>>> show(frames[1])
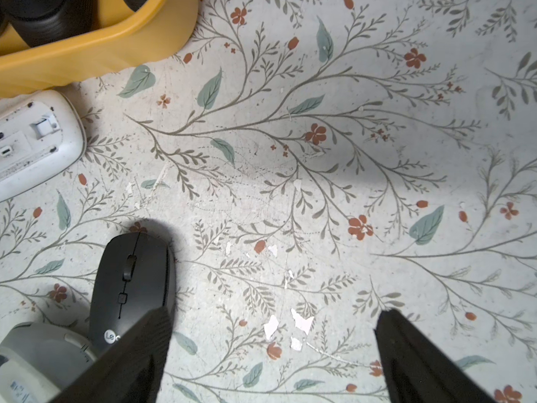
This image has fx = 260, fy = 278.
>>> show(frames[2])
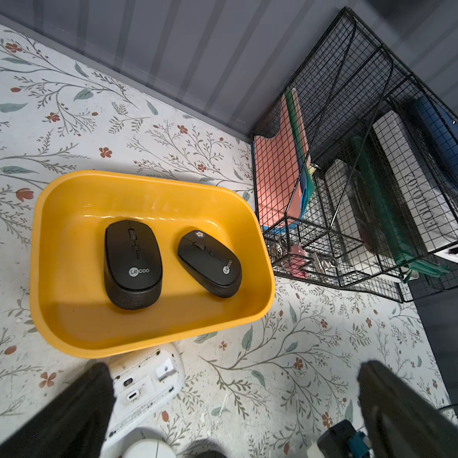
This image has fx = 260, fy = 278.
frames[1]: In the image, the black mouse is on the left.
